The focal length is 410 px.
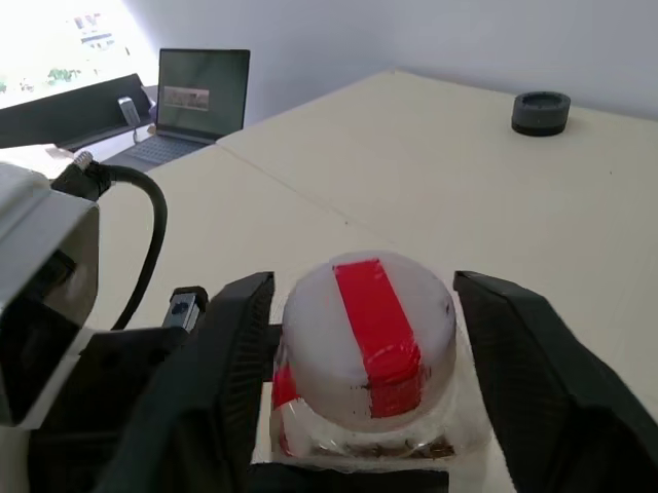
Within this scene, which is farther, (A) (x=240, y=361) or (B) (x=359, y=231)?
(B) (x=359, y=231)

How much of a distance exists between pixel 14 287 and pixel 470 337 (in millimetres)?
93

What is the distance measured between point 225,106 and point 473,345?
3.042ft

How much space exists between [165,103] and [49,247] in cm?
103.6

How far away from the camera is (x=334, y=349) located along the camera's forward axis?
78 mm

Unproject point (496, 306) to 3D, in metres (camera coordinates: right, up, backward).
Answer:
(0.033, -0.011, -0.077)

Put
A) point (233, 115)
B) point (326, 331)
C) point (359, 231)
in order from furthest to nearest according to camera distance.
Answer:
1. point (233, 115)
2. point (359, 231)
3. point (326, 331)

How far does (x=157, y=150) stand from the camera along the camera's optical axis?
0.96 meters

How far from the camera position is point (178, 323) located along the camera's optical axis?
0.14m

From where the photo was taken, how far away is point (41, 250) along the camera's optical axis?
85 mm

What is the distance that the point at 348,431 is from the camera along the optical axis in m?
0.09

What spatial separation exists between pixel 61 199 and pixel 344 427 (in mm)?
84

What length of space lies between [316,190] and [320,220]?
0.200 feet

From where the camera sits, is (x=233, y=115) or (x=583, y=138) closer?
(x=583, y=138)

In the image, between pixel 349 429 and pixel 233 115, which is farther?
pixel 233 115

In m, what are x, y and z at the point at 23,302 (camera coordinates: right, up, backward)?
(-0.062, -0.011, -0.082)

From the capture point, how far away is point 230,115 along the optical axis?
905 millimetres

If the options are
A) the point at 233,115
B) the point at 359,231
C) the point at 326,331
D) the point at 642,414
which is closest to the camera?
the point at 642,414

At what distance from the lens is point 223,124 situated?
91.8 cm

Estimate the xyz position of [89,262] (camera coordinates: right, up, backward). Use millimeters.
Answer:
(-65, -4, -110)

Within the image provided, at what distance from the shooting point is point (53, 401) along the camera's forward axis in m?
0.10

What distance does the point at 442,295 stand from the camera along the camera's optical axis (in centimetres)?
8.5
